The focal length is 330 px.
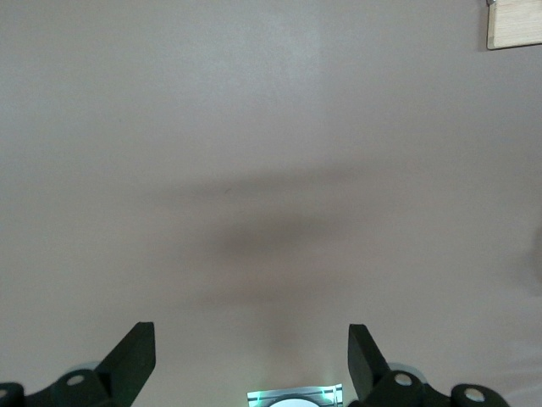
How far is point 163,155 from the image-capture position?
0.525 metres

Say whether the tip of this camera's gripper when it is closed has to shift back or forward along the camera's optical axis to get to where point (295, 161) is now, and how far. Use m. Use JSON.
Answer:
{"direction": "forward", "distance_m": 0.369}

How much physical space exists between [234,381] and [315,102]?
558 millimetres

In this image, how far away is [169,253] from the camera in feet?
1.889

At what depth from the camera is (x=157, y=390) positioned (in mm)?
665

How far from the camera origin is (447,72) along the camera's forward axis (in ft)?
1.637

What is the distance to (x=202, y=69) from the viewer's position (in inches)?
19.25

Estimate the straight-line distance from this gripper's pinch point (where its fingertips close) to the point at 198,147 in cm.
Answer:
40.7

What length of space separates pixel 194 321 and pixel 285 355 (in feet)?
0.632

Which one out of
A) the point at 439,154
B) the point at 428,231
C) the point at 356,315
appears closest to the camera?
the point at 439,154

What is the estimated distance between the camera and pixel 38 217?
55.0cm

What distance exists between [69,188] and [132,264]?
0.163m

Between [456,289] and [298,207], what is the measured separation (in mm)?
343

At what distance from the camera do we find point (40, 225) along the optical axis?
0.554 meters

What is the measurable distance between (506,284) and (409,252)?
0.207 m

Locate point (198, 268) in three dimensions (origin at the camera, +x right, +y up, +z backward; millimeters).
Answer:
(-134, -109, -586)

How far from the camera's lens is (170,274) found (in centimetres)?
58.8

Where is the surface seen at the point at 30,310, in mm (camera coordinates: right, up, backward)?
(-450, -192, -603)

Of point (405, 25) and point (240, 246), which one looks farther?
point (240, 246)

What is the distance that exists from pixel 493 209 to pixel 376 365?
0.572m

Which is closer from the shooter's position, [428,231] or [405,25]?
[405,25]

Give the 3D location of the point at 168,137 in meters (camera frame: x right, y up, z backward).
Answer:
(-0.165, 0.109, -0.517)

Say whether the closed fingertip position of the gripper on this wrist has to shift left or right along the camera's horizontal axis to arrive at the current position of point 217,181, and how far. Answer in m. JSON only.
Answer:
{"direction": "left", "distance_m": 0.082}

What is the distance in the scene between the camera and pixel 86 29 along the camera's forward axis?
468 mm

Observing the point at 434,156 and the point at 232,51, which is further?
the point at 434,156

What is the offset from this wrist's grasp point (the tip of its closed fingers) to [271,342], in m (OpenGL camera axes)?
(0.006, -0.200, -0.473)

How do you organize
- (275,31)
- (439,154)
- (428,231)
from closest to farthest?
(275,31) → (439,154) → (428,231)
